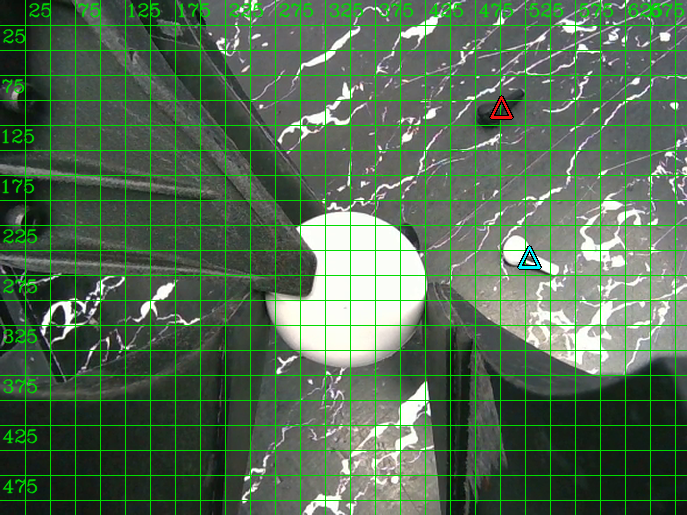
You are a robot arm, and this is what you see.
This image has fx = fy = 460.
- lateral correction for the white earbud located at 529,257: Right
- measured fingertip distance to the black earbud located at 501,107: 18.7 centimetres
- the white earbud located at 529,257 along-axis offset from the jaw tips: 7.0 centimetres
